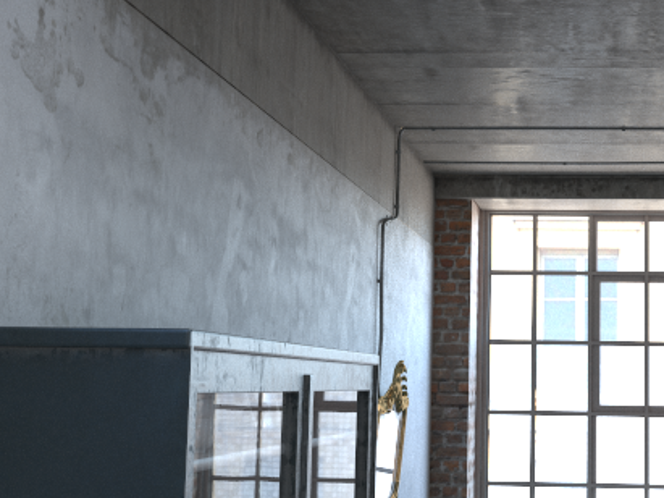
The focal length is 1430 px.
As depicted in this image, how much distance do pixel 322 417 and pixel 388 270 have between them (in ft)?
16.4

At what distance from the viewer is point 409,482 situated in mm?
10459

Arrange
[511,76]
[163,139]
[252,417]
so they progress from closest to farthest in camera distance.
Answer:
[252,417] → [163,139] → [511,76]

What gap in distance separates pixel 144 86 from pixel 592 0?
8.35 feet

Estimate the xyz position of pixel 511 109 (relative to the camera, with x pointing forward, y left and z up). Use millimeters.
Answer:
(8841, -1114, 870)

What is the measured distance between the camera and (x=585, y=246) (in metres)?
12.3

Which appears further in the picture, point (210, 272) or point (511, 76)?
point (511, 76)

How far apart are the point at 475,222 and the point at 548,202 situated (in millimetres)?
670

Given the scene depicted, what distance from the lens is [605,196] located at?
11.5 metres

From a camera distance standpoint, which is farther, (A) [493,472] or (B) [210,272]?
(A) [493,472]

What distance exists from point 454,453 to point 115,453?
889cm

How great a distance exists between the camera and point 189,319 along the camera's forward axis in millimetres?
4999

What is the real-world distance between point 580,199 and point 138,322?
298 inches

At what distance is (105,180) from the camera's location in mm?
4166

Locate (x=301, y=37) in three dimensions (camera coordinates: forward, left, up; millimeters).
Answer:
(6669, 140, 978)

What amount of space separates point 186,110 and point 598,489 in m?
8.09

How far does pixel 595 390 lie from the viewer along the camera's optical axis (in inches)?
479

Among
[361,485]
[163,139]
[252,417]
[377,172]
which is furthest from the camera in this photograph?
[377,172]

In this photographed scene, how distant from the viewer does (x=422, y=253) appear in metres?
11.0

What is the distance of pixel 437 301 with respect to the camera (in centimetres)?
1173

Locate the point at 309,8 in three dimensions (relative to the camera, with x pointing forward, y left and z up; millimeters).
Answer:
(6618, 103, 1106)

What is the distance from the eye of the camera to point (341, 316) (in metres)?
7.76

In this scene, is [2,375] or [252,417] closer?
[2,375]
